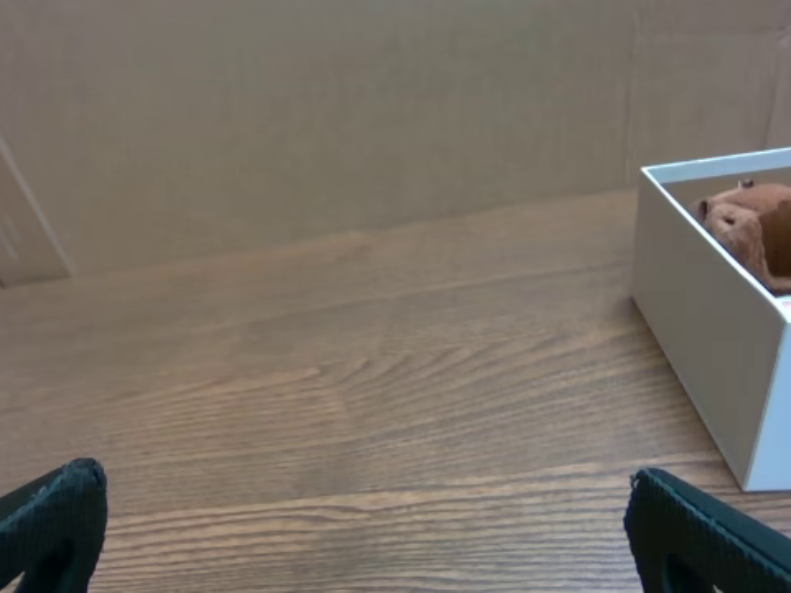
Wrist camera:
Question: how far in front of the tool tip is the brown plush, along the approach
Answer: 19.4 cm

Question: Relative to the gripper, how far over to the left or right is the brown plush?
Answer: Right by 21.2 cm

